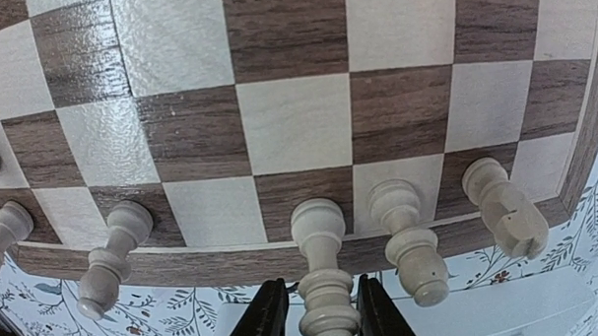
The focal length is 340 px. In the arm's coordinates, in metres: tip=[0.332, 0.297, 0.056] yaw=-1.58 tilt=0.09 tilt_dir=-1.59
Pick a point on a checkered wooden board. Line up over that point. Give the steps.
Checkered wooden board: at (223, 54)
Spot straight below the gripper: (313, 240)
Gap right in the picture ≈ -0.022 m
Gap up in the picture ≈ 0.068 m
Picture right, in the arm's axes = (cos(yaw), sin(yaw)) = (cos(-1.58), sin(-1.58)) = (-0.009, -1.000)
Picture up, in the arm's axes = (-sin(yaw), cos(yaw)) = (1.000, -0.009)
Move = gap right × picture right + gap up × picture up = -0.022 × (-0.009, -1.000) + 0.068 × (1.000, -0.009) = (0.068, 0.021) m
New position = tip + move = (0.332, 0.297) + (0.068, 0.021) = (0.400, 0.318) m
Length of the move = √(0.068² + 0.021²) = 0.071 m
Already lined up (within 0.02 m)? 0.071 ≥ 0.02, so no
